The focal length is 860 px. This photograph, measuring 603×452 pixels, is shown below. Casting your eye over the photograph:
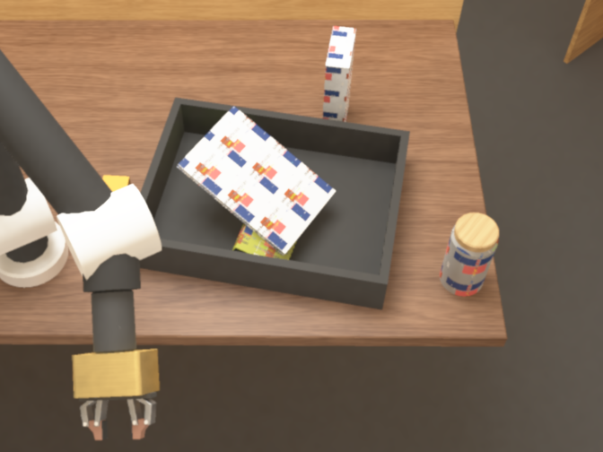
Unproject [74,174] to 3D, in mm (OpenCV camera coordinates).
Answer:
(-269, -61, 1010)

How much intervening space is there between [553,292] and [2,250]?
1.454 metres

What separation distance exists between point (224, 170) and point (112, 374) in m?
0.430

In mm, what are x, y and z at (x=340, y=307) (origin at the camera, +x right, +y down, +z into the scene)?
(59, 124, 1318)

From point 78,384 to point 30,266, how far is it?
1.166ft

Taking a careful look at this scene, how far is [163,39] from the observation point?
1.649m

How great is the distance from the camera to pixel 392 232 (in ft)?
4.292

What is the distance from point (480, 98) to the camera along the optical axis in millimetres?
2599

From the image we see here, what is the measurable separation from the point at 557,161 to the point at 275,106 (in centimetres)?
118.9

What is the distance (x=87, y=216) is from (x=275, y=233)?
0.378 metres

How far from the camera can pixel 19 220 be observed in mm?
1229

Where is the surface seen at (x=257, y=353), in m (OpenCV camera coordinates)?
(-0.108, 0.311, 2.093)

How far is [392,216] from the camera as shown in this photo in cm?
132.6

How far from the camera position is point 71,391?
79.65 inches

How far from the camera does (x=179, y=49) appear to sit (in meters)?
1.634

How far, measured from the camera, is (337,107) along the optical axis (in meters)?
1.426

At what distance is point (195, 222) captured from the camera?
139.8 centimetres

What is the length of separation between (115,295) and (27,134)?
0.707 ft
